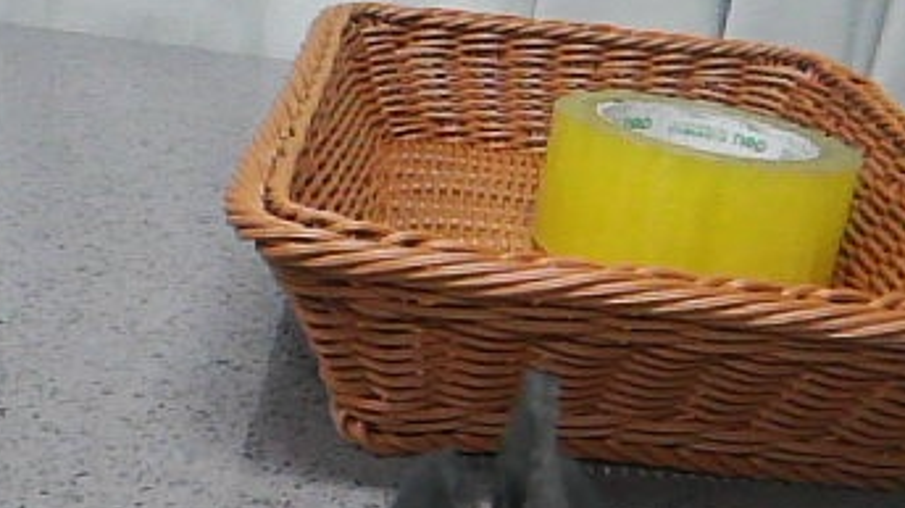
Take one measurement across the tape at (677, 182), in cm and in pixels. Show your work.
Physical span: about 10.5 cm
Opposite edges: (545, 166), (849, 211)
Span in pixels = sqrt((849 - 545)^2 + (211 - 166)^2) = 307 px
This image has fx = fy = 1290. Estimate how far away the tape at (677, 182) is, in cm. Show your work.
Distance = focal length * physical span / span in pixels = 1290 * 10.5 / 307 = 44.1 cm
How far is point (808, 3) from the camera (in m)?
0.772
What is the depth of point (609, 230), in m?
0.429
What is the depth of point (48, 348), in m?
0.371
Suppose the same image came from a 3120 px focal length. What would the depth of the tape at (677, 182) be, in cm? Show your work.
Distance = focal length * physical span / span in pixels = 3120 * 10.5 / 307 = 106.7 cm
